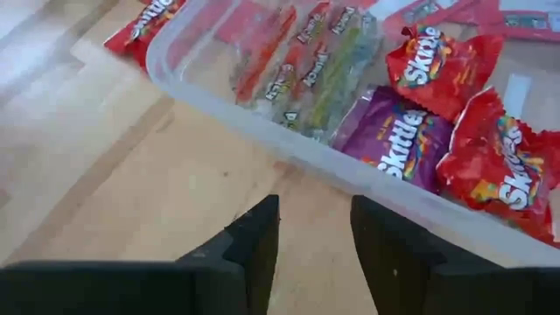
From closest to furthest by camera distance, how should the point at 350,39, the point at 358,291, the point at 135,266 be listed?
1. the point at 135,266
2. the point at 358,291
3. the point at 350,39

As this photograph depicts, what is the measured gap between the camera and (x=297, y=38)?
20.0cm

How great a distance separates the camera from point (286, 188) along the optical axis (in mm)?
175

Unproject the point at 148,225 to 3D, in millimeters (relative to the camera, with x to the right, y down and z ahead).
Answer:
(-81, 40, 171)

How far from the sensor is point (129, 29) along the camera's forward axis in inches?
8.94

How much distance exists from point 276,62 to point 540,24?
7.73 inches

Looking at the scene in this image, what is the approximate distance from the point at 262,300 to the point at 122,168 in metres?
0.15

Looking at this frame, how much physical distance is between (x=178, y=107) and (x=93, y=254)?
0.353ft

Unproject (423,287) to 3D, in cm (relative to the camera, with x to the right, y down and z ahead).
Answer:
(2.9, 2.6, 5.8)

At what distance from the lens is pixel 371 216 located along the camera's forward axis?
0.277ft

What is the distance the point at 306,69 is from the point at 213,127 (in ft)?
0.24

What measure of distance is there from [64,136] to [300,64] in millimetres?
174

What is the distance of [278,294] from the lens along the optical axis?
152 mm

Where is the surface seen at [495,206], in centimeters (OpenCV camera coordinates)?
(10.9, 2.4, 14.4)

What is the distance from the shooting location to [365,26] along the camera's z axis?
0.642 ft

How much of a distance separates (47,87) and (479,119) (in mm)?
300

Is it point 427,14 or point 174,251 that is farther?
point 427,14

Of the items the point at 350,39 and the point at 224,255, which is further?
the point at 350,39

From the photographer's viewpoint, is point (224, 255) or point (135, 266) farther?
point (224, 255)

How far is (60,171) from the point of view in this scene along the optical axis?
0.19 metres

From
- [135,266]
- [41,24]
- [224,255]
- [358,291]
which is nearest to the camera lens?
[135,266]

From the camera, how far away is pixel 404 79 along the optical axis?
161 millimetres

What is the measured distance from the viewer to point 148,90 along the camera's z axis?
8.29 inches
